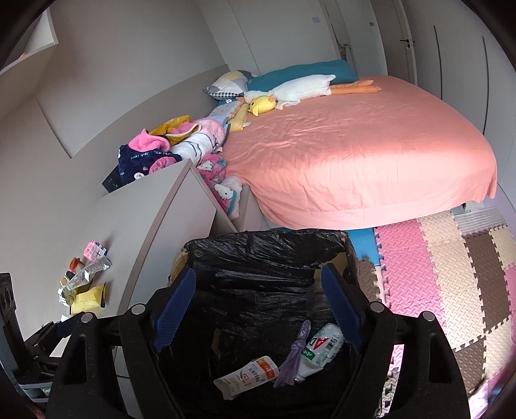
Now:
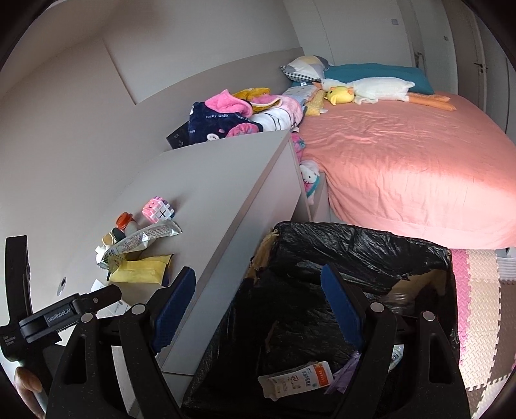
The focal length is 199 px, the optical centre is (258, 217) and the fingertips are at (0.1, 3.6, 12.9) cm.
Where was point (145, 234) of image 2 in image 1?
[85, 271]
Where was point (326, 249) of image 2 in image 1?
[230, 257]
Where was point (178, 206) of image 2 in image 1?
[110, 244]
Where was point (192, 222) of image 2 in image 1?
[118, 255]
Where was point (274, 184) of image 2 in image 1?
[183, 209]
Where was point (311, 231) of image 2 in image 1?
[211, 244]
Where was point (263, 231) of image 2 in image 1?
[177, 252]
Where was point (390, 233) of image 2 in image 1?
[278, 230]
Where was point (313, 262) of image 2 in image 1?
[229, 270]
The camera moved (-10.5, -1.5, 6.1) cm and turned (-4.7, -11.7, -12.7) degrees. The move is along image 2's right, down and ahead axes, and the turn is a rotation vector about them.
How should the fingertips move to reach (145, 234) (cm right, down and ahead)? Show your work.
Match in image 1: (85, 271)
Lens distortion: too large to triangulate
Depth by eye ≈ 24.9 cm
Right of the camera ≈ -16.1 cm
Down from the camera ≈ 2.4 cm
From the fingertips = (right, down, depth) − fingertips = (-16.1, 2.4, 24.9) − (0.1, 3.6, 12.9) = (-16.2, -1.2, 12.0) cm
Between the fingers? no
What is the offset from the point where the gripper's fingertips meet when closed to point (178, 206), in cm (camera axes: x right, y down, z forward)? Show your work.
Match in image 1: (110, 244)
Lens distortion: too large to triangulate
Depth by eye ≈ 33.9 cm
Right of the camera ≈ -14.4 cm
Down from the camera ≈ -2.0 cm
From the fingertips = (right, down, depth) − fingertips = (-14.4, -2.0, 33.9) − (0.1, 3.6, 12.9) = (-14.5, -5.6, 21.0) cm
Between the fingers? no
